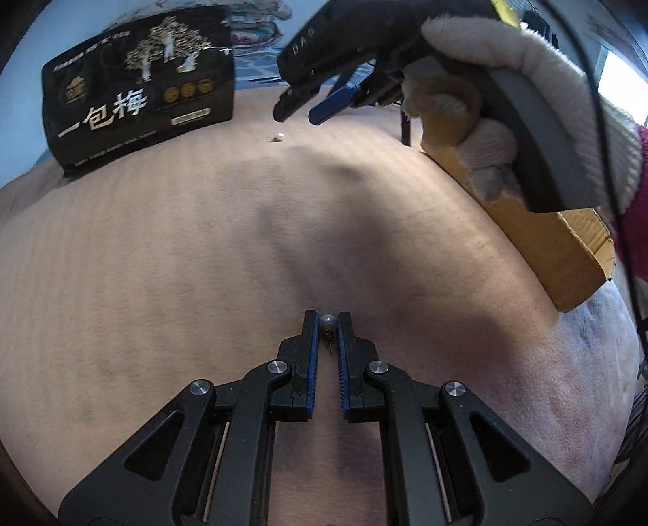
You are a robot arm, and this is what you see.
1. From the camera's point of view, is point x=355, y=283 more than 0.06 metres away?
yes
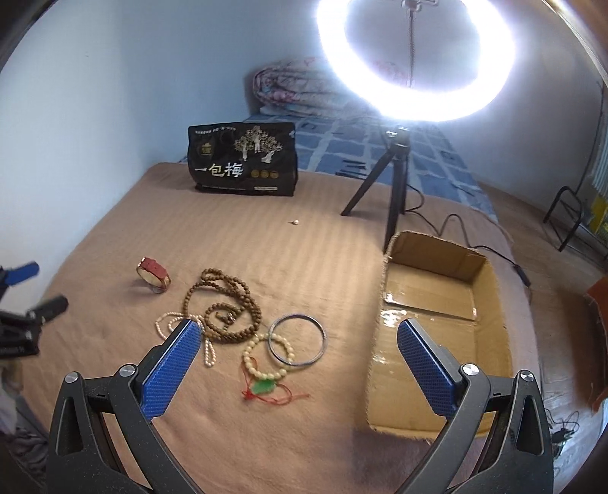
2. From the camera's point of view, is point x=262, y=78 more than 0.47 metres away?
yes
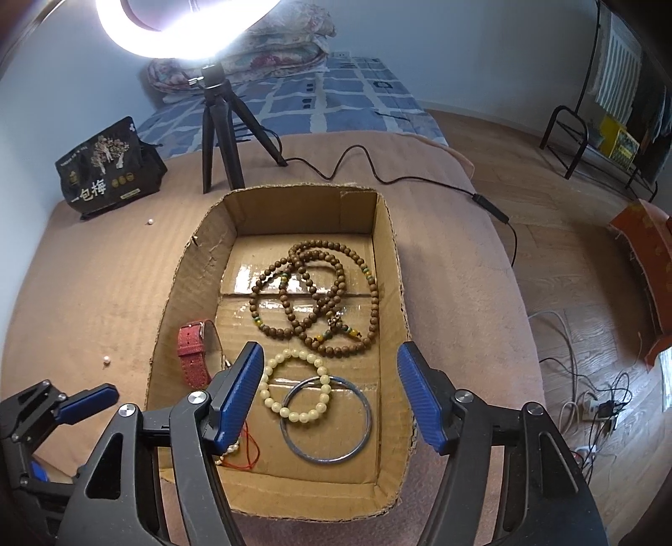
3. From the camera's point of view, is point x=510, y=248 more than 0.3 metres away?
yes
